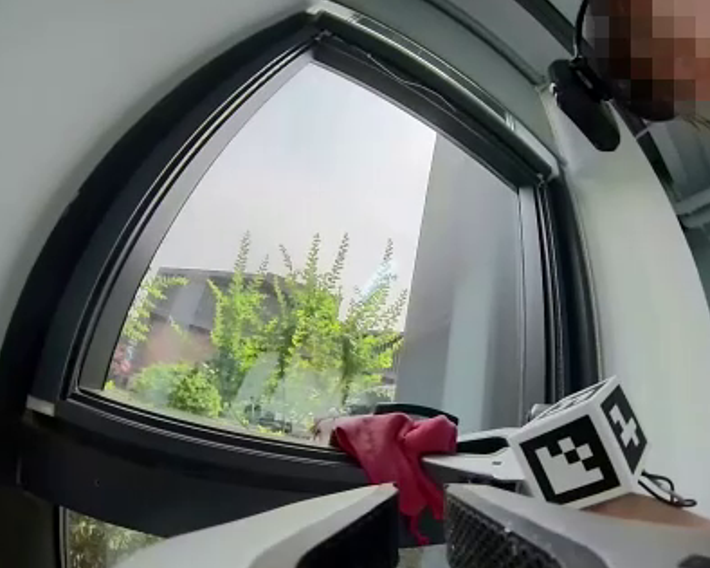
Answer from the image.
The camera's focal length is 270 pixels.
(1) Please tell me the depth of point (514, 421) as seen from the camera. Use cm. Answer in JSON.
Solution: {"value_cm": 42.6}
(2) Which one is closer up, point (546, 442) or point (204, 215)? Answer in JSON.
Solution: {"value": "point (546, 442)"}
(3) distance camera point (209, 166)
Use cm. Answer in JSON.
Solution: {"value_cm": 39.5}
